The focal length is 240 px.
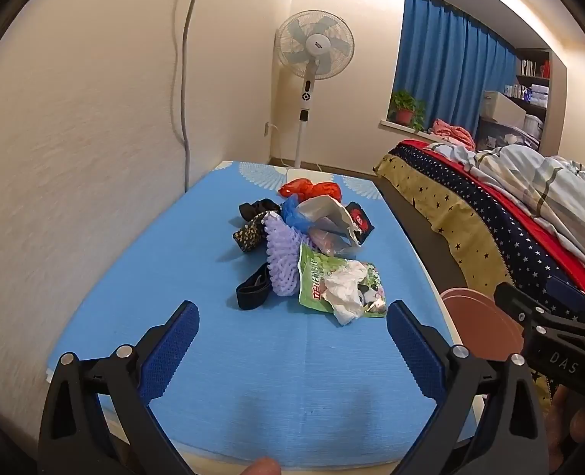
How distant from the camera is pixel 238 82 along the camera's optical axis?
0.631m

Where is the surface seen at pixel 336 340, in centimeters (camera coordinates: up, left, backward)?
(-11.2, -4.8, -23.7)

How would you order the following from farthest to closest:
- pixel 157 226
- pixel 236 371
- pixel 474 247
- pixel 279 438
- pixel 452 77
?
pixel 452 77, pixel 474 247, pixel 157 226, pixel 236 371, pixel 279 438

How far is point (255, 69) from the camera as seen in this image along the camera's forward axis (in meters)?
0.768

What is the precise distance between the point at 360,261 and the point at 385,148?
5.024ft

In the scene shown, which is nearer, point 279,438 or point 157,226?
point 279,438

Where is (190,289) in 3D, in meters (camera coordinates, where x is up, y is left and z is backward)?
(-0.064, 0.126, -0.270)

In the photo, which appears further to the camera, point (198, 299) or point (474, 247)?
point (474, 247)

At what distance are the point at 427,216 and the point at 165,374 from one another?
862 millimetres

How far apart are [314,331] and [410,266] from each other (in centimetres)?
20.8

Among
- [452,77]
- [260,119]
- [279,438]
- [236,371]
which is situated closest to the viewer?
[279,438]

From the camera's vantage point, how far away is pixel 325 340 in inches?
9.28

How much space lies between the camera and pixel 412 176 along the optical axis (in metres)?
0.881

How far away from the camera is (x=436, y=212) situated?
0.684 metres

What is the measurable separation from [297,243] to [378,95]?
154.8cm

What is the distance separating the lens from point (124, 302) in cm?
22.4

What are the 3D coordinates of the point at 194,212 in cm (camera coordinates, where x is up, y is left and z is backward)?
(4.7, 18.1, -40.8)

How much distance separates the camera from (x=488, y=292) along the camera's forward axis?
39.4 cm

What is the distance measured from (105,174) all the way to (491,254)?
0.734m

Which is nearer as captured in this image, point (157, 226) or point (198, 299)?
point (198, 299)

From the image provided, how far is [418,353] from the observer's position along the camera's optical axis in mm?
72

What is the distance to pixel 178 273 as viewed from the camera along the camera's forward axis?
0.941 ft

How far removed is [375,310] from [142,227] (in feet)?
1.218
